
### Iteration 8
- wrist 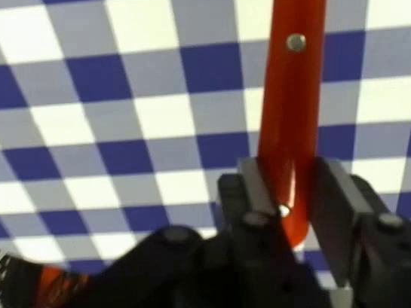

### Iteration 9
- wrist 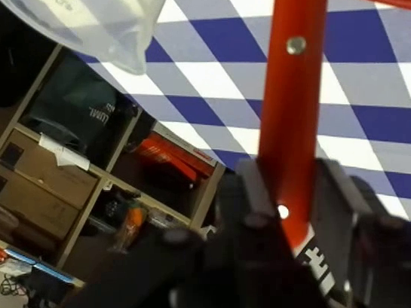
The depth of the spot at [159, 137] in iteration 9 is 194 cm.
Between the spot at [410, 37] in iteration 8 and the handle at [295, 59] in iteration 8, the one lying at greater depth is the spot at [410, 37] in iteration 8.
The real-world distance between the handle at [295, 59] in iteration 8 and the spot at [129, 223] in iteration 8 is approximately 40 cm.
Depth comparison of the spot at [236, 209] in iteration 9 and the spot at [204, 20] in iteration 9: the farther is the spot at [204, 20] in iteration 9.
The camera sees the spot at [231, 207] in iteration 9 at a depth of 14 cm.
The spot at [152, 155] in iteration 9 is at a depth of 199 cm.
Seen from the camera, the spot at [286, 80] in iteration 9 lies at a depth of 15 cm.
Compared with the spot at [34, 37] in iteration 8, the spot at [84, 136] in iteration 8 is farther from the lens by 7 cm.
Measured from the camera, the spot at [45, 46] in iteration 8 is 37 cm away.
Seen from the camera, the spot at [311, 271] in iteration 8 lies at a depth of 10 cm.
